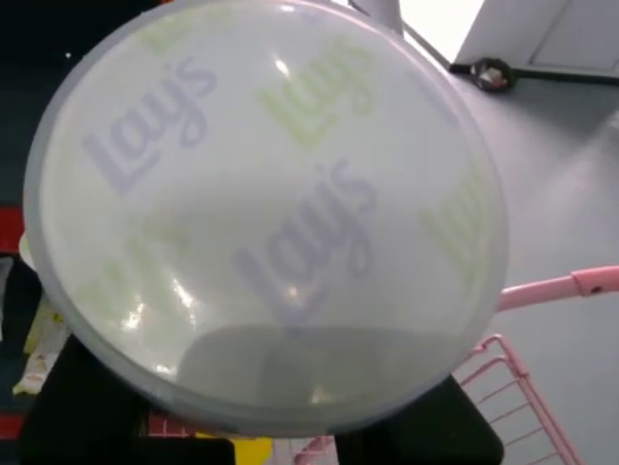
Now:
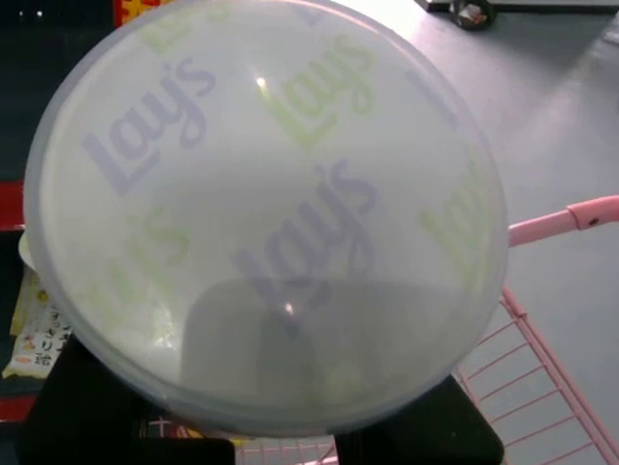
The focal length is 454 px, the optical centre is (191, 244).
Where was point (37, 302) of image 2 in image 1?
[53, 324]
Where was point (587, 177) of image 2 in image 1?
[604, 244]
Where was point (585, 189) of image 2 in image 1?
[601, 256]
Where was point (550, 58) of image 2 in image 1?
[569, 125]
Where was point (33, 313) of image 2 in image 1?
[48, 334]
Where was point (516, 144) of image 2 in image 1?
[532, 206]
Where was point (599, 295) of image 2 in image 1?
[613, 366]
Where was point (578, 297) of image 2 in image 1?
[591, 365]
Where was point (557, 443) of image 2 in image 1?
out of view
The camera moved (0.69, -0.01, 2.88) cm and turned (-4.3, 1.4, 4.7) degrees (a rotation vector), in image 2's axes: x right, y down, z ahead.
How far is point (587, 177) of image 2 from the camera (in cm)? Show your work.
Same point in image 1: (604, 244)
Lens distortion: small
Corrected for the turn = (604, 244) rotated by (4.3, -1.4, -4.7) degrees = (584, 177)
Parallax in x = 584 - 587 = -3 px, too small to triangulate
Depth by eye: about 190.4 cm
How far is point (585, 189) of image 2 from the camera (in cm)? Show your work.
Same point in image 1: (601, 256)
Lens distortion: small
Corrected for the turn = (601, 256) rotated by (4.3, -1.4, -4.7) degrees = (581, 189)
Parallax in x = 581 - 585 = -4 px, too small to triangulate
Depth by eye: about 184.5 cm
